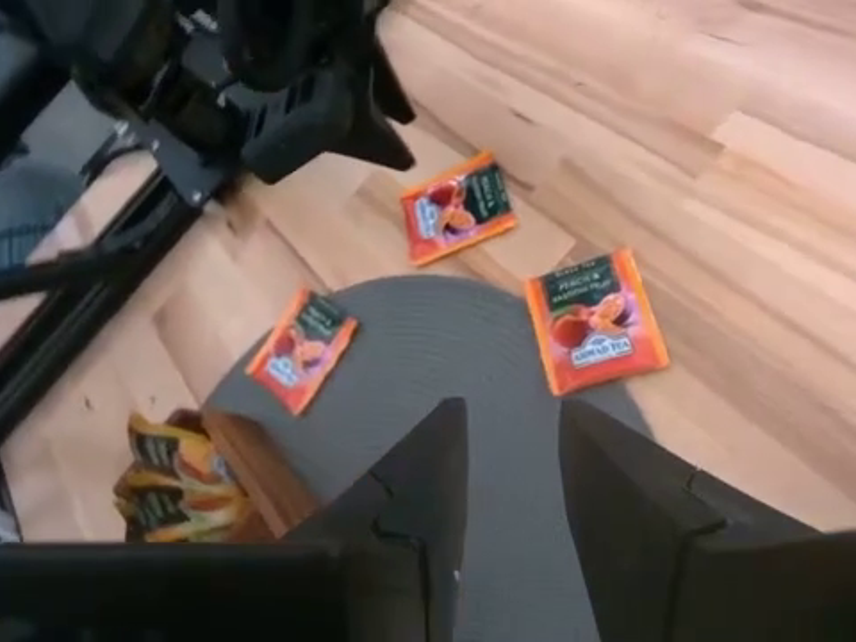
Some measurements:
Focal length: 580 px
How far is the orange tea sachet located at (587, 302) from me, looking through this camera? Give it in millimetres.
Roughly 333 mm.
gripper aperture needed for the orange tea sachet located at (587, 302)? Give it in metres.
Roughly 0.065 m.
